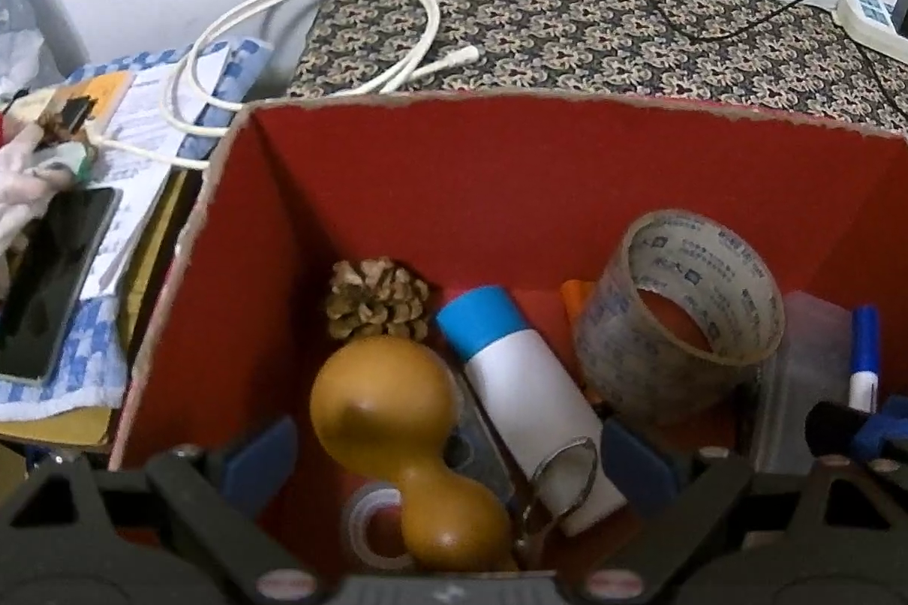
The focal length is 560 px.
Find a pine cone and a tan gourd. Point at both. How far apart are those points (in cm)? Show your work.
Pine cone: at (380, 298), depth ≈ 24.7 cm
Tan gourd: at (391, 410), depth ≈ 18.9 cm
Offset across the image ≈ 3.9 cm
Depth offset = 24.7 − 18.9 = 5.8 cm
Total distance = √(offset across the image² + depth offset²) = √(3.9² + 5.8²) = 7.0 cm
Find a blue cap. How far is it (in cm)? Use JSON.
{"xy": [482, 321], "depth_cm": 25.8}
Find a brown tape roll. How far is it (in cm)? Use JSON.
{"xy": [631, 358], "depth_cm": 21.2}
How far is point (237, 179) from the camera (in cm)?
18.9
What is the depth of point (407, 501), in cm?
18.7
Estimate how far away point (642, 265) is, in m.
0.26
